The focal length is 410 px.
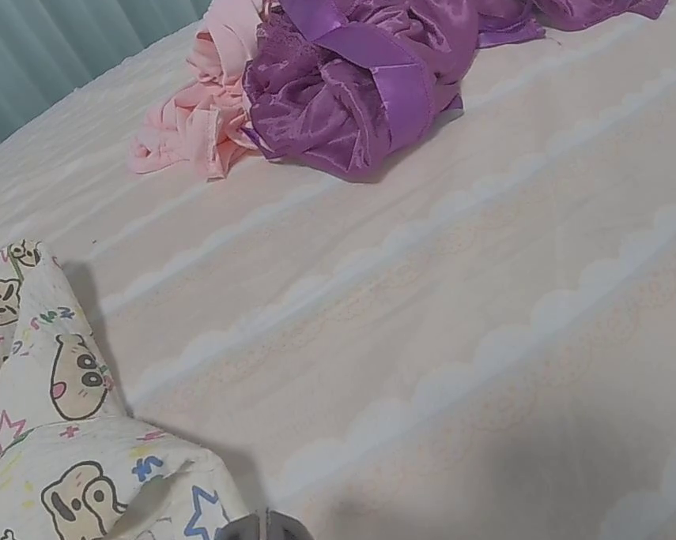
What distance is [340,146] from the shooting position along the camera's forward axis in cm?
26.0

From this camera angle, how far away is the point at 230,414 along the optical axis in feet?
0.537

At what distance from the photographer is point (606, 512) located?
0.110m

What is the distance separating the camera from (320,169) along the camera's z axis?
26.9 centimetres

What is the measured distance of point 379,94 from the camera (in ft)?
0.761

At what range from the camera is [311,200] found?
0.252 metres

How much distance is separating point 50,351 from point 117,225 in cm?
15.7

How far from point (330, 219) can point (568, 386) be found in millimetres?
147

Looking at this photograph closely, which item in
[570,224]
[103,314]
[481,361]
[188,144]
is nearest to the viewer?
[481,361]

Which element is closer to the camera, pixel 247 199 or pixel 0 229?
pixel 247 199

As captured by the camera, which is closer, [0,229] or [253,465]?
[253,465]

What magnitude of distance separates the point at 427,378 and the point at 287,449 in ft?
0.200

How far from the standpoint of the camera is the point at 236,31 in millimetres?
327

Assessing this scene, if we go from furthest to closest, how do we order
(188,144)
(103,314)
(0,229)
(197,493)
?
(0,229) → (188,144) → (103,314) → (197,493)

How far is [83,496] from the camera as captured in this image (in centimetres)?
11.8

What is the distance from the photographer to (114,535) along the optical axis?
128mm

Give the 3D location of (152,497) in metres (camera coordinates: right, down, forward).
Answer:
(-0.073, 0.092, 0.138)

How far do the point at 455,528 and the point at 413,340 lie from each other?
0.246ft

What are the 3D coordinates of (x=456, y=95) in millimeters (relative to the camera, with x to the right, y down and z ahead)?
(84, -119, 274)

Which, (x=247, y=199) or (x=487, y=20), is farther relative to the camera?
(x=487, y=20)

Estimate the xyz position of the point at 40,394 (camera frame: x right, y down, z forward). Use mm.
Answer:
(-141, 59, 157)

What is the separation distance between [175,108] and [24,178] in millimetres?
333

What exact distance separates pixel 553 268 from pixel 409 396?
3.47 inches
